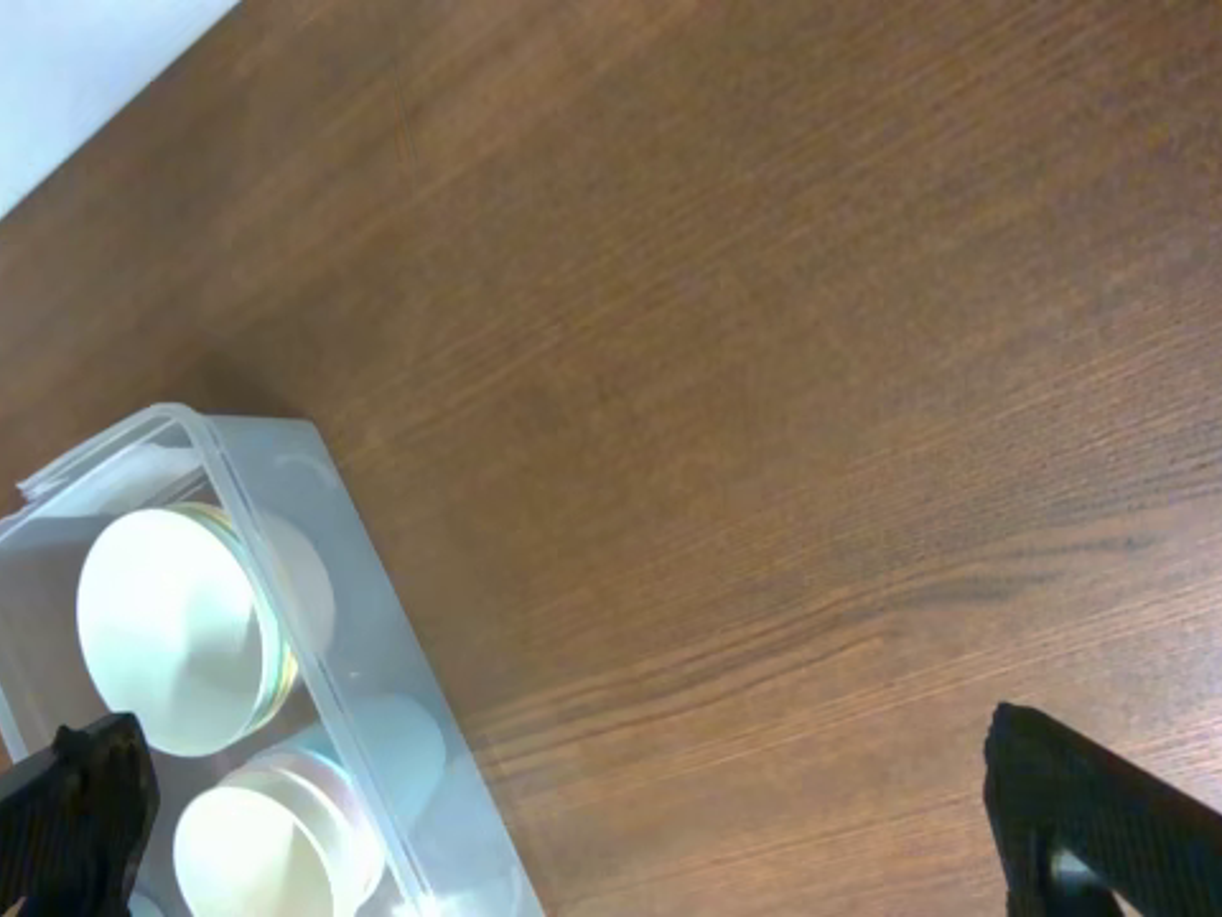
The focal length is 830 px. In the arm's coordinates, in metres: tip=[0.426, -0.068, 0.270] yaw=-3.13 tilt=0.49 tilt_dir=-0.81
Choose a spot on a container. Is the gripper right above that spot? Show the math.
Container: pixel (243, 467)
Going straight down, the gripper lands at: (776, 493)
Offset right in the picture ~ -0.216 m
Offset up in the picture ~ 0.009 m
Picture right, in the arm's axes = (cos(yaw), sin(yaw)) = (cos(-3.13), sin(-3.13)) = (-1.000, -0.012)
Picture up, in the arm's axes = (-sin(yaw), cos(yaw)) = (0.012, -1.000)
Move = offset right * picture right + offset up * picture up = -0.216 * (-1.000, -0.012) + 0.009 * (0.012, -1.000) = (0.216, -0.006) m
Target = tip + move = (0.426, -0.068) + (0.216, -0.006) = (0.642, -0.074) m
Distance to move = sqrt(0.216**2 + (-0.006)**2) = 0.216 m
Lined up (within 0.02 m)? 0.216 >= 0.02, so no
